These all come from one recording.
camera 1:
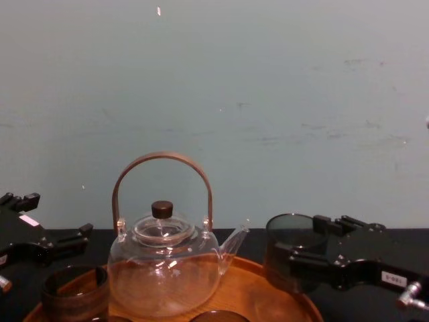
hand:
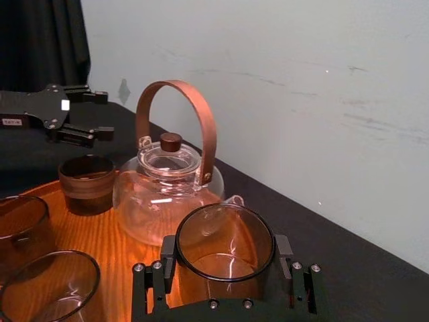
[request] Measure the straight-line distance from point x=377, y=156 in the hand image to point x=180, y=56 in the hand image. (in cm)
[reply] 44.4 cm
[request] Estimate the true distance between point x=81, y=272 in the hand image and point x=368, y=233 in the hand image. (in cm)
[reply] 37.2 cm
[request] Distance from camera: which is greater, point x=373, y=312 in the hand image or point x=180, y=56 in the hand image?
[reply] point x=180, y=56 in the hand image
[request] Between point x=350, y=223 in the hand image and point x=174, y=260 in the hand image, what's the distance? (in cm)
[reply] 32.8 cm
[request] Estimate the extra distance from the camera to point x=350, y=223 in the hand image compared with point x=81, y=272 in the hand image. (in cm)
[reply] 16.6 cm
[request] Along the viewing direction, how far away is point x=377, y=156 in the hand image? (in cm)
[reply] 35.0 cm
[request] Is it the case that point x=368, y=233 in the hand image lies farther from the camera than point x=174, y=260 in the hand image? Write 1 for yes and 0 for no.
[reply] 1
